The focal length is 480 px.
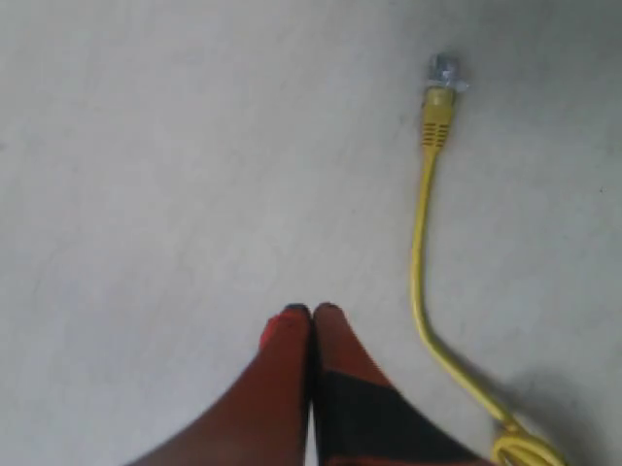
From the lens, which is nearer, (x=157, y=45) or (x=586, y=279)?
(x=586, y=279)

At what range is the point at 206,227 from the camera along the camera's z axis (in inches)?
8.43

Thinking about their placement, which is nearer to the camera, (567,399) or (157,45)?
(567,399)

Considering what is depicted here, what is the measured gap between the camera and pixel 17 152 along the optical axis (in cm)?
22.3

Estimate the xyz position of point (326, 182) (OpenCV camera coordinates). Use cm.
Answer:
(0.7, -1.3, 21.1)

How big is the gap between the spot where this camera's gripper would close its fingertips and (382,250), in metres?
0.094

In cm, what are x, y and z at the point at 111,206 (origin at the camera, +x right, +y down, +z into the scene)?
(-9.0, -0.2, 21.8)

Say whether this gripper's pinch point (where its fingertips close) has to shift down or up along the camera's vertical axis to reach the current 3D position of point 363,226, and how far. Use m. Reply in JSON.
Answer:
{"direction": "up", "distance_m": 0.025}

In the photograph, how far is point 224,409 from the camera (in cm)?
7.1

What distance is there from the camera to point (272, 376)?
0.082m

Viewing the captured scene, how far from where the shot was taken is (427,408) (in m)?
0.203

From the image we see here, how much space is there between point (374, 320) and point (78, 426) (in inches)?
5.49

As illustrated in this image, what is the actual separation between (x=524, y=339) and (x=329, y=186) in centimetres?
10.3

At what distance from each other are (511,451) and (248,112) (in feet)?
0.589

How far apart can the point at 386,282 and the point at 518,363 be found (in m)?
0.063

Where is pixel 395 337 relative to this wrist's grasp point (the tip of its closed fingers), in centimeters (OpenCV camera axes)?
(3.5, 2.2, 8.6)

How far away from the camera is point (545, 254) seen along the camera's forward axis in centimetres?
20.2

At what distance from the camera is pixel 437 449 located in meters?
0.063

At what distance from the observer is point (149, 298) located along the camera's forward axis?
0.704 ft

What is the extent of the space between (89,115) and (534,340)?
21.8 cm

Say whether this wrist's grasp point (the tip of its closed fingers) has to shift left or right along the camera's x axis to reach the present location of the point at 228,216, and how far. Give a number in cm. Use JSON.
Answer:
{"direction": "left", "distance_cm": 3.8}

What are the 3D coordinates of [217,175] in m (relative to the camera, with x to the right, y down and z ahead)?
(-0.041, -0.016, 0.215)

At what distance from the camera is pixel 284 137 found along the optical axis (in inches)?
8.41
